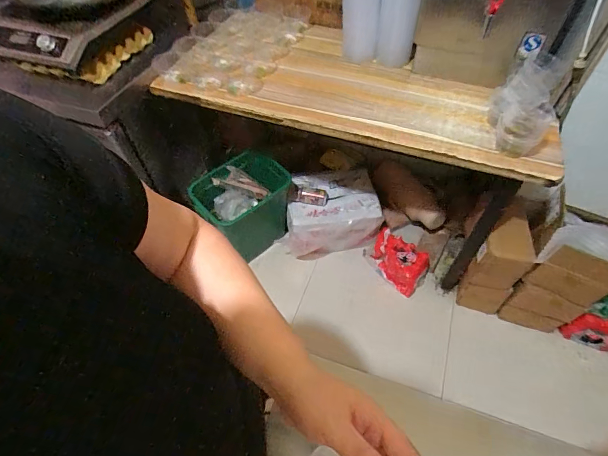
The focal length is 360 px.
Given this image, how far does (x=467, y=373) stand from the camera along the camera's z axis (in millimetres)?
1304

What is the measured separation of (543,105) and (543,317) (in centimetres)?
79.6

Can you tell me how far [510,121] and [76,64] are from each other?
43.04 inches

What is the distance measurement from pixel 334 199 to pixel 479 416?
99.5 cm

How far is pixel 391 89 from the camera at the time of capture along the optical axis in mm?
1059

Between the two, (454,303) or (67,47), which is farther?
(454,303)

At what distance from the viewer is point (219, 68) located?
1101 mm

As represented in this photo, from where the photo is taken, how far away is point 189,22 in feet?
3.777

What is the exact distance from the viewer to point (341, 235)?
1498mm

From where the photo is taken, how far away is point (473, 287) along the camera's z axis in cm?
127.9

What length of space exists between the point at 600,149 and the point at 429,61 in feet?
1.993

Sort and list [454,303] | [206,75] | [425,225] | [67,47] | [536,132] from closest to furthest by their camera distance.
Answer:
[536,132] → [67,47] → [206,75] → [454,303] → [425,225]

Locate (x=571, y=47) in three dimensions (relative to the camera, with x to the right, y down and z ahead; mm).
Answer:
(700, -472, 876)

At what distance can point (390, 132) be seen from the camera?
0.942m

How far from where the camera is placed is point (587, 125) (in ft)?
3.432

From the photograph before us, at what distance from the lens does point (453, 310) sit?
139.1 cm

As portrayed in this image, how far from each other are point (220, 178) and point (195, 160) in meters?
0.116

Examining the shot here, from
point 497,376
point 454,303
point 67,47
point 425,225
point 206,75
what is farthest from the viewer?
point 425,225

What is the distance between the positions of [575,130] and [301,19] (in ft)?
3.187

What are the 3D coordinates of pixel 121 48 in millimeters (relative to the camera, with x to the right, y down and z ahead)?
(-521, -517, 1040)

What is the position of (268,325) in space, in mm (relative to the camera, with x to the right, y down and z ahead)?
(-34, 95, 360)

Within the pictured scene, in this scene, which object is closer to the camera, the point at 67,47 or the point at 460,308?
the point at 67,47
